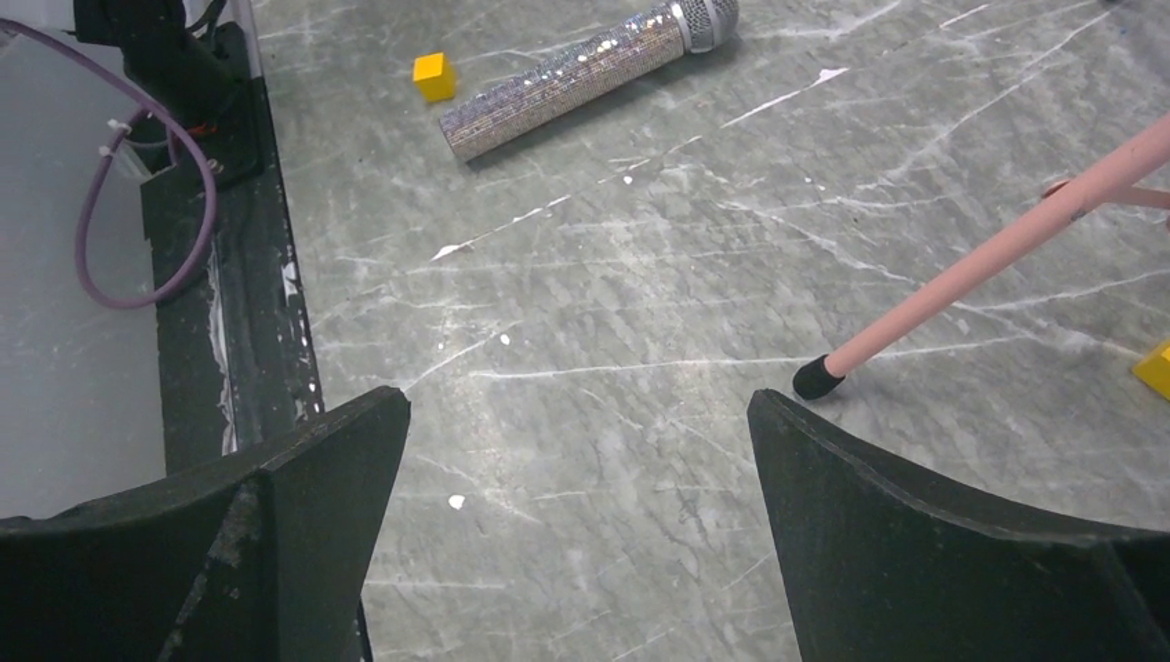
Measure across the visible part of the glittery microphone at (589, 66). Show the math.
Real span ≈ 3.8 cm
Opposite edges: (579, 43), (602, 93)
Apparent span = √((602 - 579)² + (93 - 43)²) = 55 px
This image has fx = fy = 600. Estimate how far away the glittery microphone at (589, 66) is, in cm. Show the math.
Depth = focal length · real span / apparent span = 600 · 3.8 / 55 = 41.5 cm
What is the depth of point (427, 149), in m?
0.476
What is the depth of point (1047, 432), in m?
0.312
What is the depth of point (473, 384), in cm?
39.1
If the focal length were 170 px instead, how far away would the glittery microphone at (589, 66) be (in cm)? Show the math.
Depth = focal length · real span / apparent span = 170 · 3.8 / 55 = 11.7 cm
